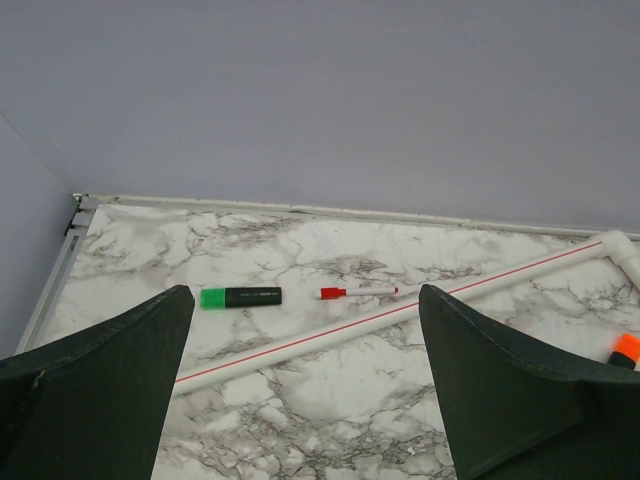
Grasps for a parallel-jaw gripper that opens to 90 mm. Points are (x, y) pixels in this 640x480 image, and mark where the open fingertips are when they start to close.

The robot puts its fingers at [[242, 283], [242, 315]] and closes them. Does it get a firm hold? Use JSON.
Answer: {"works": true}

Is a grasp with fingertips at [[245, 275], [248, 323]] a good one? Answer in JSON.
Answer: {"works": true}

